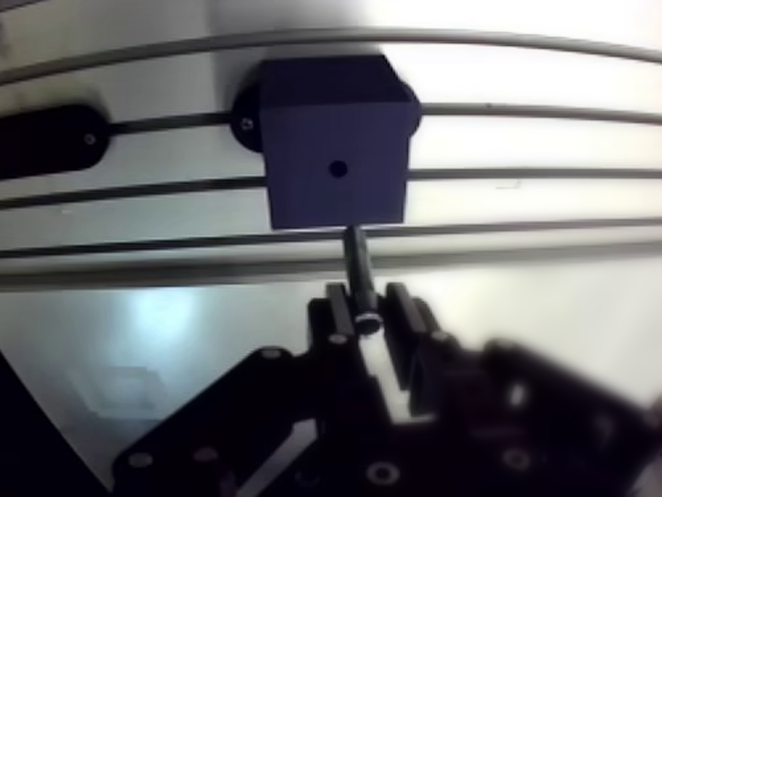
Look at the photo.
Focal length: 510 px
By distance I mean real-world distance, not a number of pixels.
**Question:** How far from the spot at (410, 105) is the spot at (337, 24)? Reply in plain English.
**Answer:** Close to 7.8 cm.

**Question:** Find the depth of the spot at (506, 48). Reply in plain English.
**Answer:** 28.9 cm or so.

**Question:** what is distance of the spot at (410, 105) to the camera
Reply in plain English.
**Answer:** It's 23.8 cm away.

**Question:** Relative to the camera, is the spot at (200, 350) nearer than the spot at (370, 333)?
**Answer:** Nope

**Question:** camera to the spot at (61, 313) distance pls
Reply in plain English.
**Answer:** Depth: 39.1 cm.

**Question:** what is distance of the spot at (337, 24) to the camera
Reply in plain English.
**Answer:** Approximately 27.4 cm.

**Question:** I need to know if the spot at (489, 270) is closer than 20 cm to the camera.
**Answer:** Nope

